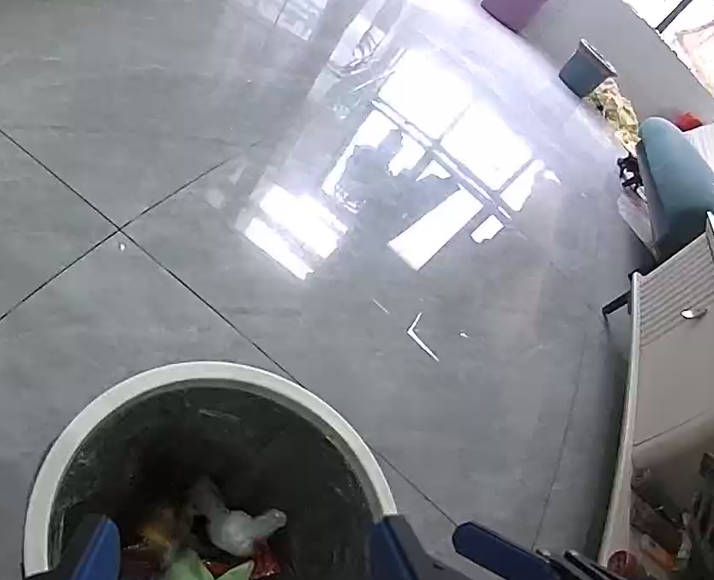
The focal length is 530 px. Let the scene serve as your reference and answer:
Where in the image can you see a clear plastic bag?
[241,524]

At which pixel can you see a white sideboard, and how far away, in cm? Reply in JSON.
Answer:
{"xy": [690, 356], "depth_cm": 86.8}

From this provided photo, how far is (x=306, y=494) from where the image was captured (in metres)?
0.397

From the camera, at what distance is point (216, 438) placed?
38.7 cm

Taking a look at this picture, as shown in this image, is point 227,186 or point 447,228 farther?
point 447,228

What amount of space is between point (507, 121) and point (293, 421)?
65.38 inches

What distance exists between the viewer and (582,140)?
2.265 m

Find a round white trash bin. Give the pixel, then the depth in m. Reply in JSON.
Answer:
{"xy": [46, 469], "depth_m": 0.242}

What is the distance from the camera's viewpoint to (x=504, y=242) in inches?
48.10

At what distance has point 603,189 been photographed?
2020mm

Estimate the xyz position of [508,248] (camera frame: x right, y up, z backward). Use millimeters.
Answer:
(360, 105, -1212)

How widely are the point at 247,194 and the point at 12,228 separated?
37.8cm

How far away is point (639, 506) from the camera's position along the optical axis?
0.766 m

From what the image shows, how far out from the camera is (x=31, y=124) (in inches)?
27.53

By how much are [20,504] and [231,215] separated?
523 millimetres

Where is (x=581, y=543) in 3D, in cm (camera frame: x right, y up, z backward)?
(44.3, -43.9, -83.8)

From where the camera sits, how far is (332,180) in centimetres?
98.6

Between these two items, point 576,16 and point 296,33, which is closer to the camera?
point 296,33

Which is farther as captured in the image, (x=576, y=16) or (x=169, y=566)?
(x=576, y=16)

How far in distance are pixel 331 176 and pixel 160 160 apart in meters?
0.330
